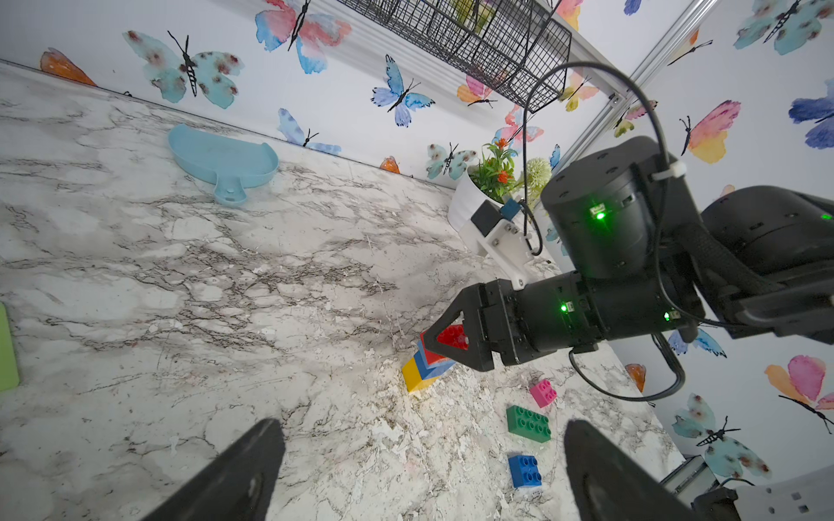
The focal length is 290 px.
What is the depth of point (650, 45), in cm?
70.2
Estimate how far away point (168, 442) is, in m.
0.255
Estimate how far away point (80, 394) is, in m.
0.248
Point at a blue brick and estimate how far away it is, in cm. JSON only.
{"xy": [522, 463], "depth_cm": 37.9}
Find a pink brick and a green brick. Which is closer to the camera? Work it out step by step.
Pink brick: pixel (543, 391), depth ≈ 47.5 cm
Green brick: pixel (528, 424), depth ≈ 42.1 cm
Comparison: 42.1 < 47.5
Answer: green brick
